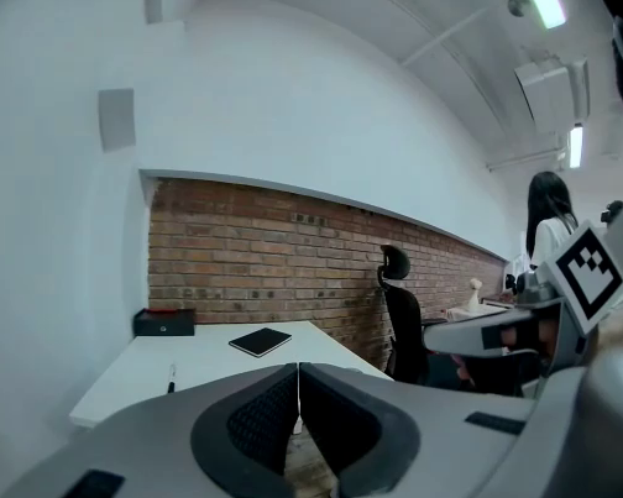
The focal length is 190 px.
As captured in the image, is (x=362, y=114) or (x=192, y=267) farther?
(x=362, y=114)

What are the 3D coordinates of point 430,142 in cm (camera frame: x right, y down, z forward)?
(107.2, -97.2, 145.9)

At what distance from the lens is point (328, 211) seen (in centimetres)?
108.1

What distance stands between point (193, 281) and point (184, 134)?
64.1 cm

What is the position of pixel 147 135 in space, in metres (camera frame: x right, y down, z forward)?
(-0.645, -0.488, 0.548)

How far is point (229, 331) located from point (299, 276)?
449 mm

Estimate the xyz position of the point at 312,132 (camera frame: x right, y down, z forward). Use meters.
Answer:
(0.010, -0.596, 0.895)

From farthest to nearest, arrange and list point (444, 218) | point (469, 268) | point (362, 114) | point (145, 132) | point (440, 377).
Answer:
point (469, 268), point (444, 218), point (362, 114), point (440, 377), point (145, 132)

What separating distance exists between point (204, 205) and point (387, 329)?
139.8 centimetres

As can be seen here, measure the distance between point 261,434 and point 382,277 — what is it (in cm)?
105.4

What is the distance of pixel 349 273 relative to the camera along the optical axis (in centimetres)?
112.0

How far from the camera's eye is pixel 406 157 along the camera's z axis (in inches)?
48.85

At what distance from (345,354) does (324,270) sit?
0.509 m

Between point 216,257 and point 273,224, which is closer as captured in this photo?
point 216,257

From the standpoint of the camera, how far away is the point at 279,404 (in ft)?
0.237

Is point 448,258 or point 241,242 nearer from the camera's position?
point 241,242

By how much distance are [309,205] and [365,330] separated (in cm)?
87.2

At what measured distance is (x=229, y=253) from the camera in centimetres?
82.4

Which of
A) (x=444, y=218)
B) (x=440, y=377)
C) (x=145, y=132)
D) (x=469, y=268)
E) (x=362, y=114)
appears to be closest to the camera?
(x=145, y=132)

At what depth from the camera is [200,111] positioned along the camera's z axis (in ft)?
2.136

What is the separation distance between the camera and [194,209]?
766mm

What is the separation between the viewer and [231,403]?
53 mm

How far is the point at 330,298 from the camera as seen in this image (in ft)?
3.449
